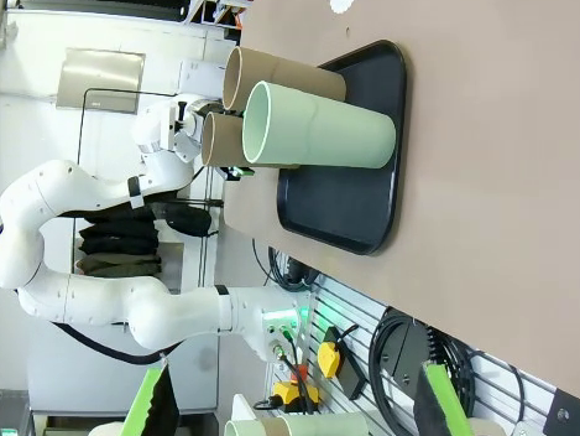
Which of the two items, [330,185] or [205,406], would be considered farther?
[205,406]

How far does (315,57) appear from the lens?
2.341ft

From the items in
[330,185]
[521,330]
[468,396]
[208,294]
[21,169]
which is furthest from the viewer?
[21,169]

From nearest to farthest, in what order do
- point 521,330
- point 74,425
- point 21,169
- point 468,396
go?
point 521,330
point 468,396
point 21,169
point 74,425

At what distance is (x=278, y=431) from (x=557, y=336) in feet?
1.718

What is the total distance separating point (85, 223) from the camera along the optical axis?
3.983 metres

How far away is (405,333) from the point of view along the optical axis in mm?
670

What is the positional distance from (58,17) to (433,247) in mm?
4606

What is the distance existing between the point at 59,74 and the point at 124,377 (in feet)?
10.202

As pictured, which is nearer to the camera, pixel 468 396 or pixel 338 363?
pixel 468 396

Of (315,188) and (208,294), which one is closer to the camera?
(315,188)

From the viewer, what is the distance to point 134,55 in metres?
4.072

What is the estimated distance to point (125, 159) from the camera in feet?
13.515

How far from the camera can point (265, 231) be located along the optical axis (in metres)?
0.886

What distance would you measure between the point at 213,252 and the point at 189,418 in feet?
6.466

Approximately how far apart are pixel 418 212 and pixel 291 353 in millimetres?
617

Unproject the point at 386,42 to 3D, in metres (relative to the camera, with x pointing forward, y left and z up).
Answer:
(0.504, -0.115, 0.211)

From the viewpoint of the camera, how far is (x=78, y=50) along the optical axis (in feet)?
12.665

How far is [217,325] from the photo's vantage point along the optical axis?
3.248 ft

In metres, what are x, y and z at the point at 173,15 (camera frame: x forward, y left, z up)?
(4.278, 1.200, 2.134)

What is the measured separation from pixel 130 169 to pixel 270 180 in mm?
3627

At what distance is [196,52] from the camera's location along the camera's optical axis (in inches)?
168.90

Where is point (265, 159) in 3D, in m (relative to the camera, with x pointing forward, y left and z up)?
(0.460, 0.025, 0.061)
